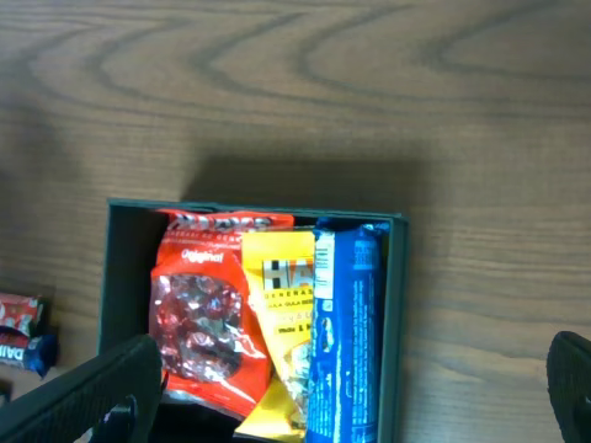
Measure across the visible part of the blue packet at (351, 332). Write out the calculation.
Real size ≈ 4.1 cm
Edges: (312, 331), (379, 334)
Size in the image = sqrt((379 - 312)^2 + (334 - 331)^2) = 67 px
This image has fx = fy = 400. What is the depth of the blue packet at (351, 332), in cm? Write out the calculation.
Distance from the camera = focal length * real size / size in the image = 400 * 4.1 / 67 = 24.5 cm
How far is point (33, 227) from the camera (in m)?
0.375
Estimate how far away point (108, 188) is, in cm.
36.0
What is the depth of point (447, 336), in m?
0.297
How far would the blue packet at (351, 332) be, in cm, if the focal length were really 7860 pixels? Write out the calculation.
Distance from the camera = focal length * real size / size in the image = 7860 * 4.1 / 67 = 481.0 cm
